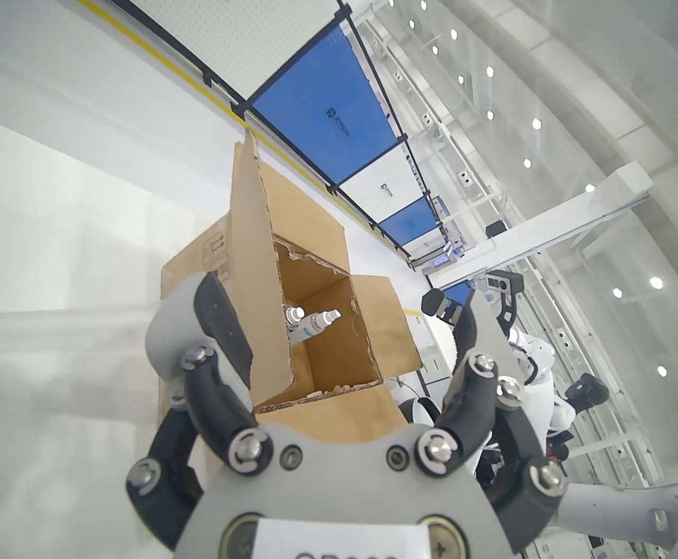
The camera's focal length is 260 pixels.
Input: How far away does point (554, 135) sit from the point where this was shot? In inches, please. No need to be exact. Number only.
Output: 225
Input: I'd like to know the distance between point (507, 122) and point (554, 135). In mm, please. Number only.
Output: 1254
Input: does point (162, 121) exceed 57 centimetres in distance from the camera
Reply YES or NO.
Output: YES.
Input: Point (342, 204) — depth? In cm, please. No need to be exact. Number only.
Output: 370
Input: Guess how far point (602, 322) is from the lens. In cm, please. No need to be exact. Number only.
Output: 598
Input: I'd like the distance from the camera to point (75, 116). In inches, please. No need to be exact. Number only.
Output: 37
